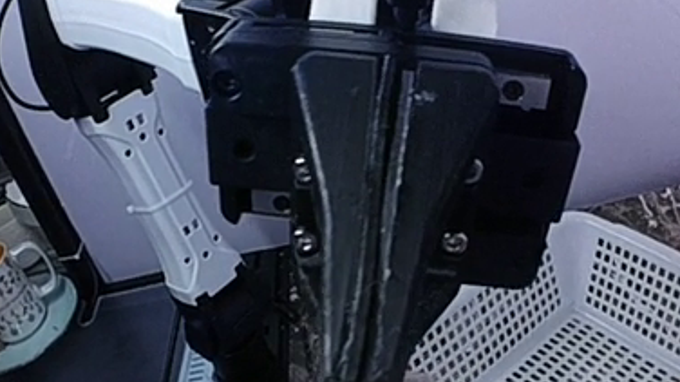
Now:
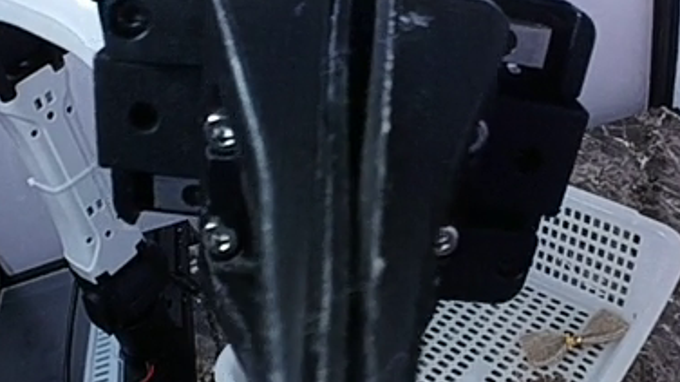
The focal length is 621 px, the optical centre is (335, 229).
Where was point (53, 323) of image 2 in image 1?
[148, 336]
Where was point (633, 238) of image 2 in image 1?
out of view
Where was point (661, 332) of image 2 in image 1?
out of view
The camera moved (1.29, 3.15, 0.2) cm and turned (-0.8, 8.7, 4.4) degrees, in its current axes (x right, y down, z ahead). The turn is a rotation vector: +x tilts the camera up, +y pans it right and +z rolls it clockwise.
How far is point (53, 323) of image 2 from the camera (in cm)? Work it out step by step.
In image 1: (148, 336)
Lens distortion: too large to triangulate
Depth by eye ~ 70.7 cm
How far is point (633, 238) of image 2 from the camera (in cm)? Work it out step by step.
In image 1: out of view, so can't triangulate
Depth by eye ~ 50.9 cm
